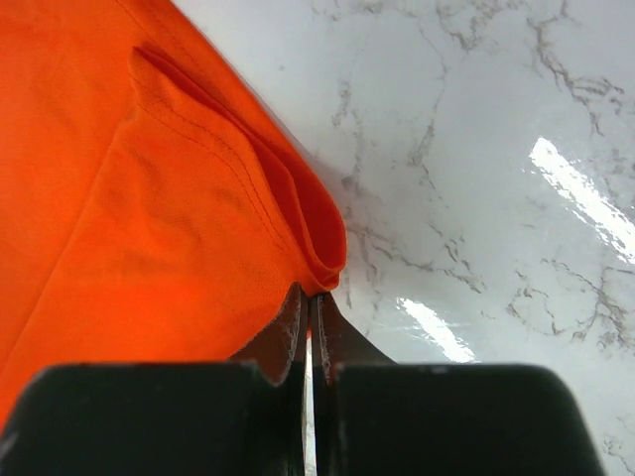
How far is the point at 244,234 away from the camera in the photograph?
0.171 metres

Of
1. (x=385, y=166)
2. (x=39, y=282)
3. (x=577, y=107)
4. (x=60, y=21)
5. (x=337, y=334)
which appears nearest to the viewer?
(x=337, y=334)

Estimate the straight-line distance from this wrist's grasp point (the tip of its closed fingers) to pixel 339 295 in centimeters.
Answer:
2.4

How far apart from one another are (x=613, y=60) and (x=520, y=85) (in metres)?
0.025

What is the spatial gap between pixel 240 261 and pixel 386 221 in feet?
0.223

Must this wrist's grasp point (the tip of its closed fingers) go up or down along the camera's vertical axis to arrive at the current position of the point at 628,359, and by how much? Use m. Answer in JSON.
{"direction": "down", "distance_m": 0.021}

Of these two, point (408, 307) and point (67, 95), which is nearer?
point (408, 307)

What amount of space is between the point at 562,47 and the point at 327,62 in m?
0.076

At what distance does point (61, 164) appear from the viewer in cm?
20.4

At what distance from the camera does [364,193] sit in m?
0.153

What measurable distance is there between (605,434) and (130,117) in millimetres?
234

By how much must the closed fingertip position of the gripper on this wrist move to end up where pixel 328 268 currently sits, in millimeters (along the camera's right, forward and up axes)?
(7, 3, 9)

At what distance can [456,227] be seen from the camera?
143 mm

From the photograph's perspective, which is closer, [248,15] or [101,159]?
[248,15]

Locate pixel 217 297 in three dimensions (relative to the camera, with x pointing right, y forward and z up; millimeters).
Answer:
(-47, 186, -28)

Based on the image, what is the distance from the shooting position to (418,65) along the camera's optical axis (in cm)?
13.3

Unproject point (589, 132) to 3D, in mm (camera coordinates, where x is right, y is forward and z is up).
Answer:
(86, 120, 33)

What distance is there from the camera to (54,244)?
8.66 inches

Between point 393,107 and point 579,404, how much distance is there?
131 millimetres

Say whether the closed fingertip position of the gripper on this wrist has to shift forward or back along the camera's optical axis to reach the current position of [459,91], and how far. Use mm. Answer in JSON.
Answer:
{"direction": "back", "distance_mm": 18}

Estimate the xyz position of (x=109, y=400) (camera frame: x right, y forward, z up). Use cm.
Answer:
(-1.7, 3.2, -1.4)

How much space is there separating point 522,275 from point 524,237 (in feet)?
0.047

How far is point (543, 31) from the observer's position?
0.117 m

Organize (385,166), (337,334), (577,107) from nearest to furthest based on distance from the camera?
(337,334), (577,107), (385,166)

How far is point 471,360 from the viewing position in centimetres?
15.6

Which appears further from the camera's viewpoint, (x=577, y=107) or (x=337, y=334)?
(x=577, y=107)

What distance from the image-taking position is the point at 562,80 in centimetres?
11.9
